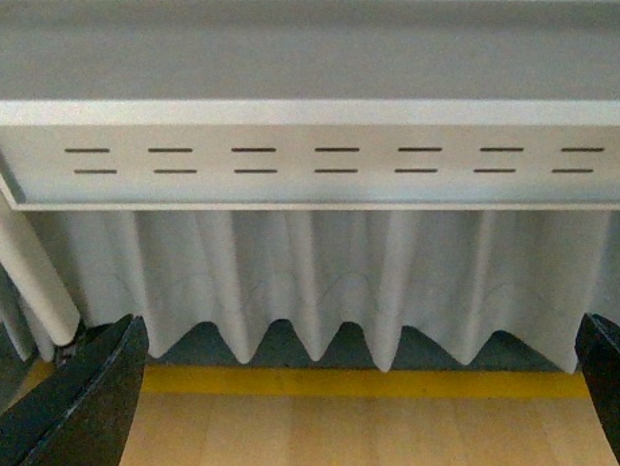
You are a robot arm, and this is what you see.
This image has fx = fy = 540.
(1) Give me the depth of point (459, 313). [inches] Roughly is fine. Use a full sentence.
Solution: The camera is separated from point (459, 313) by 31 in.
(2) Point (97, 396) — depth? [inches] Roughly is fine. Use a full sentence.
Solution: The distance from the camera to point (97, 396) is 3 in.
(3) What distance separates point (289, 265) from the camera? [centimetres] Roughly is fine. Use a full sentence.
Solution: From where the picture was taken, point (289, 265) is about 76 cm away.
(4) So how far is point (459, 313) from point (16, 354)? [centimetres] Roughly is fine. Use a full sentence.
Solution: The distance separating point (459, 313) and point (16, 354) is roughly 63 cm.
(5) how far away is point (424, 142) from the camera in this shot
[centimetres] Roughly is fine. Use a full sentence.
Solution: Point (424, 142) lies at roughly 56 cm from the camera.
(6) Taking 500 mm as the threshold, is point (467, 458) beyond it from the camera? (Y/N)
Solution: Y.
